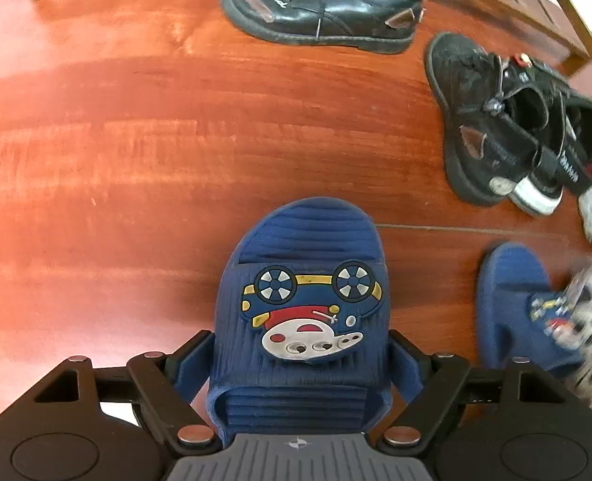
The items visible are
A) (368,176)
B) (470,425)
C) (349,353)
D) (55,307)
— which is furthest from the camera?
(368,176)

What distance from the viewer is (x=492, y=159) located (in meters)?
0.199

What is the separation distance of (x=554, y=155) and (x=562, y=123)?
3.5 cm

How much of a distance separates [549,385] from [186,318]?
178 millimetres

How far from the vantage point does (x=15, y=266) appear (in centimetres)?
17.2

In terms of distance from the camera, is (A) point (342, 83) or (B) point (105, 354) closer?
(B) point (105, 354)

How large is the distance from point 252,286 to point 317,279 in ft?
0.075

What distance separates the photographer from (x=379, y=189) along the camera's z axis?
9.17 inches

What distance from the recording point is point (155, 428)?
0.211ft

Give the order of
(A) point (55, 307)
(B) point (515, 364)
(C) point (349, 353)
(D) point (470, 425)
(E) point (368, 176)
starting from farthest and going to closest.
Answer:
(E) point (368, 176)
(A) point (55, 307)
(C) point (349, 353)
(B) point (515, 364)
(D) point (470, 425)

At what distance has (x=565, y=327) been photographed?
180 mm

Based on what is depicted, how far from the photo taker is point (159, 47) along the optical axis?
0.223m

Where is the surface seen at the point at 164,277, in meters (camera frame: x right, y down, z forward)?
(-0.076, 0.021, 0.193)

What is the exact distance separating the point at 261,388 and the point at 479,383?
69 mm

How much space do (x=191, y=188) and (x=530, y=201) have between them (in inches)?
9.95

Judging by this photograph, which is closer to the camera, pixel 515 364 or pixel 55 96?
pixel 515 364

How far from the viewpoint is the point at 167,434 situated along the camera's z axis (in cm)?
6.0

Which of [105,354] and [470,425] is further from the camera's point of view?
[105,354]

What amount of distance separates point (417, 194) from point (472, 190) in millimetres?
41

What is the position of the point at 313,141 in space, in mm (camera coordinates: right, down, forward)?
(11, -66, 230)

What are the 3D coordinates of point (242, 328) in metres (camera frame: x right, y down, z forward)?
(-0.018, 0.030, 0.117)

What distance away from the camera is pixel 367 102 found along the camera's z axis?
0.247 m

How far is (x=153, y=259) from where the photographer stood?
0.634 ft
